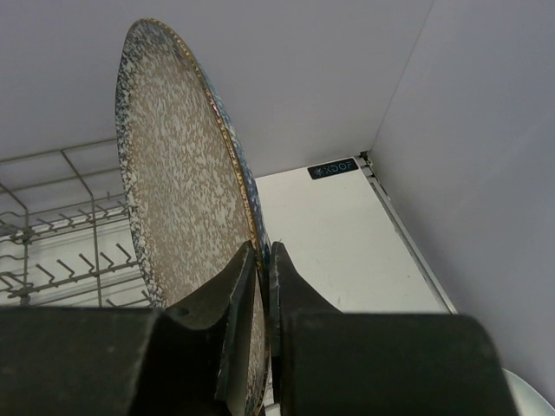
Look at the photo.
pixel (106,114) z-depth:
48.8 centimetres.
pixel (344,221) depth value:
66.3 centimetres.
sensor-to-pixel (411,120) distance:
61.5 centimetres.
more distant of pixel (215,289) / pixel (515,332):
Pixel (515,332).
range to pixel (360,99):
62.2 centimetres.
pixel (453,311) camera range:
60.2 centimetres.
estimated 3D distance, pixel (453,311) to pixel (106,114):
65.6 centimetres.
